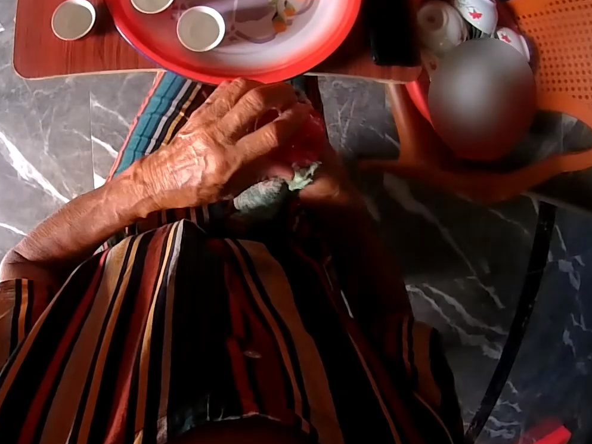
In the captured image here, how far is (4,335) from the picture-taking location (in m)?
0.189

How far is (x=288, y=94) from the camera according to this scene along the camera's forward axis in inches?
10.42

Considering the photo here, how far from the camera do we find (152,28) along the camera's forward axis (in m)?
0.384

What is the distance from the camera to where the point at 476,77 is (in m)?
0.611

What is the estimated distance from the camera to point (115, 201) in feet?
0.953

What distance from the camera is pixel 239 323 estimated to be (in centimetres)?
24.0

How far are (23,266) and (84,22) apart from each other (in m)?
0.307

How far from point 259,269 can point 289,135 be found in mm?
115

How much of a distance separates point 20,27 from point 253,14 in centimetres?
32.8

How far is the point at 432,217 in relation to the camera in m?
1.164

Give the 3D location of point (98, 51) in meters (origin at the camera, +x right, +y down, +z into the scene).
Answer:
(-0.243, -0.224, 0.385)

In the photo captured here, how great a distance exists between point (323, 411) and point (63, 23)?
0.500 metres

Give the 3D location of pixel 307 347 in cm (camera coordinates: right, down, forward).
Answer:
(1.1, 8.6, 24.3)

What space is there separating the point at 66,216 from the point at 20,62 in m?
0.269

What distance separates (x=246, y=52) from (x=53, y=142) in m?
0.687

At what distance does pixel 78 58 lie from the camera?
1.242ft

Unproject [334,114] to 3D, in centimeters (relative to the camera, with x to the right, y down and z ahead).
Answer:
(6.0, -15.1, 51.1)

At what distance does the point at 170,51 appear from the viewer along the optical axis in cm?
39.3
